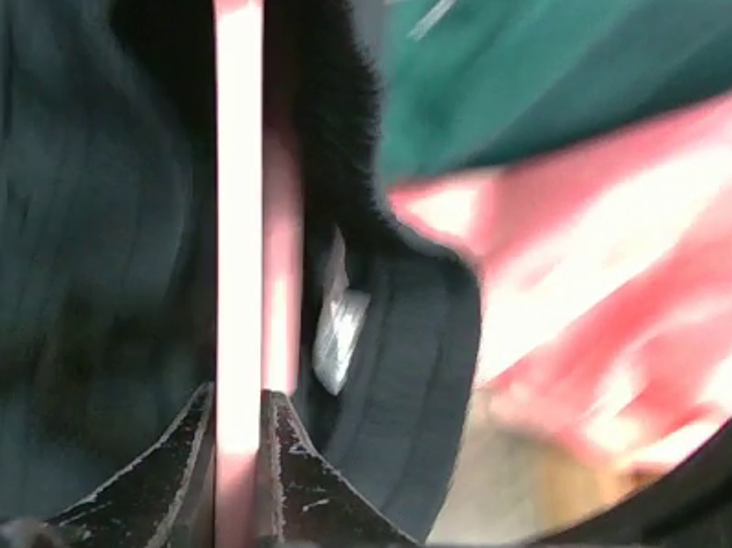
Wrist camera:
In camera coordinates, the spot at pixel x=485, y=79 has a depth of 14.8 inches.
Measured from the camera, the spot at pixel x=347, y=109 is 6.7 inches away.
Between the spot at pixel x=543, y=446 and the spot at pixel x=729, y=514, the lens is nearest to the spot at pixel x=729, y=514.
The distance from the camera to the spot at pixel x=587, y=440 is 17.4 inches.
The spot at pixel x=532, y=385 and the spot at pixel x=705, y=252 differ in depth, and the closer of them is the spot at pixel x=705, y=252.
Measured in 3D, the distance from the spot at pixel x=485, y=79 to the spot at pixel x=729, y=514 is 10.9 inches.
